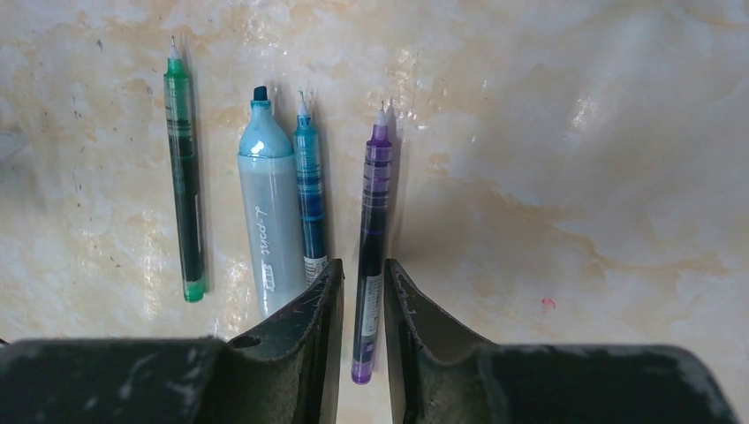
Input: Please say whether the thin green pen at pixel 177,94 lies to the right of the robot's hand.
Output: no
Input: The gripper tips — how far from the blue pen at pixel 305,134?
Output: The blue pen at pixel 305,134 is 5.5 centimeters away.
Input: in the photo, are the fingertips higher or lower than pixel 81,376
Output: The fingertips are higher in the photo.
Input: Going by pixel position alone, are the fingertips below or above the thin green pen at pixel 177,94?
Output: In the camera image, the fingertips are below the thin green pen at pixel 177,94.
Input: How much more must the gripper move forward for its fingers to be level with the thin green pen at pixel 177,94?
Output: Estimated 5.5 centimeters.
